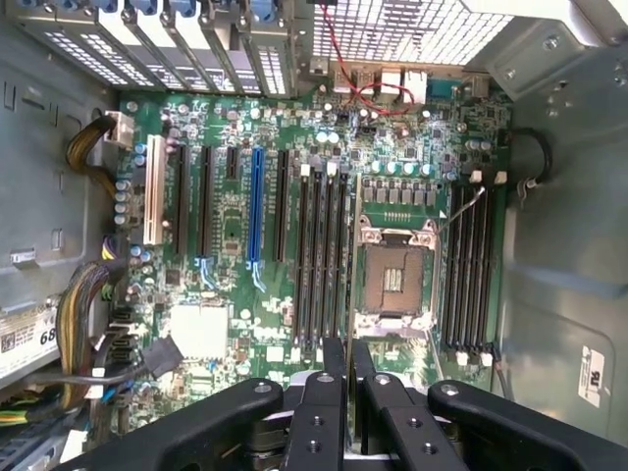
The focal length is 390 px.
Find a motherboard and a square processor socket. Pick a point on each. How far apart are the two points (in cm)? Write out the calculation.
Motherboard: pixel (282, 226), depth: about 30.9 cm
Square processor socket: pixel (393, 287), depth: about 31.9 cm
Difference across the image: about 10.4 cm
Depth difference = 31.9 - 30.9 = 1.0 cm
Straight-line distance = sqrt(difference across the image^2 + depth difference^2) = sqrt(10.4^2 + 1.0^2) = 10.4 cm
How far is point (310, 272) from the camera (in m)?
0.315
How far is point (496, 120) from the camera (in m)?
0.316
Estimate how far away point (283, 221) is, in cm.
30.9
